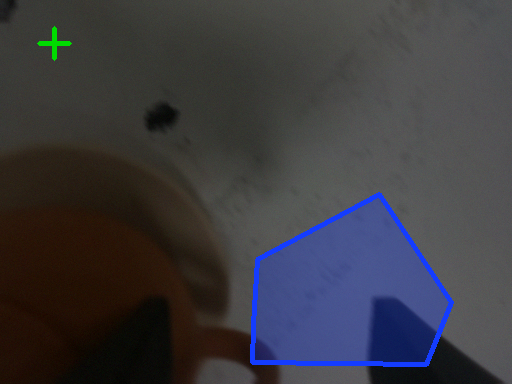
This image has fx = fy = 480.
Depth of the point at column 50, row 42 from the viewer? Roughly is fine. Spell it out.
Seventeen centimetres

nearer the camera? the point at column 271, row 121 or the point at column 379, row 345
The point at column 379, row 345

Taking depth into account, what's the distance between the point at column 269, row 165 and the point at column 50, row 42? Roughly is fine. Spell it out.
Nine centimetres

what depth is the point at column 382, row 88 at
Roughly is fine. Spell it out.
Eighteen centimetres

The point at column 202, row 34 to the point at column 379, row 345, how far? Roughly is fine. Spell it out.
Twelve centimetres

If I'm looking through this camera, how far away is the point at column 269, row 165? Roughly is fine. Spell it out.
Eighteen centimetres

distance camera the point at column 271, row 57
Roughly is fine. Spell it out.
Seventeen centimetres

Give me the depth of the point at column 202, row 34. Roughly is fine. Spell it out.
Seventeen centimetres

